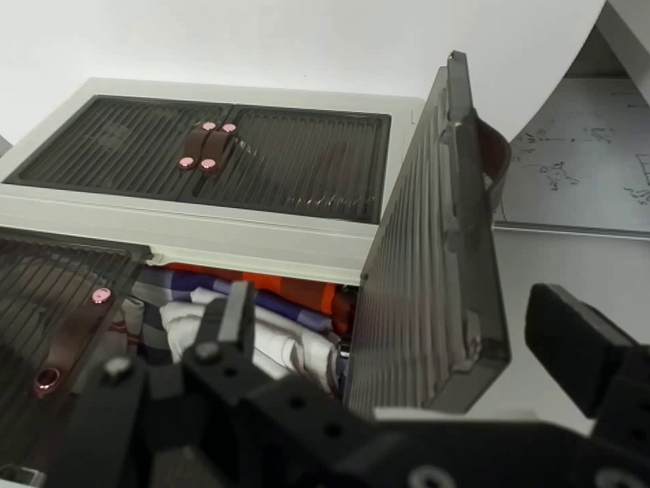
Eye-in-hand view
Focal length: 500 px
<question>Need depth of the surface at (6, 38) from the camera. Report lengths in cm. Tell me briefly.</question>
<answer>Relative to the camera, the surface at (6, 38) sits at a depth of 67.1 cm.</answer>
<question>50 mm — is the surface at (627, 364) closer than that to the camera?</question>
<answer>No.</answer>
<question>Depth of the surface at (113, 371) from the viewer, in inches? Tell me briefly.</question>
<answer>The z-distance from the camera to the surface at (113, 371) is 4.0 in.</answer>
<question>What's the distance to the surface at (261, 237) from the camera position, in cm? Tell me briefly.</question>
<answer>The surface at (261, 237) sits 44.4 cm from the camera.</answer>
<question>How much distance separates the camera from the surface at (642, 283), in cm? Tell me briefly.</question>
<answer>The depth of the surface at (642, 283) is 84.7 cm.</answer>
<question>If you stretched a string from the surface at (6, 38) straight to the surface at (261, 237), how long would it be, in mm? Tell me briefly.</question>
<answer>A string stretched from the surface at (6, 38) to the surface at (261, 237) would measure 532 mm.</answer>
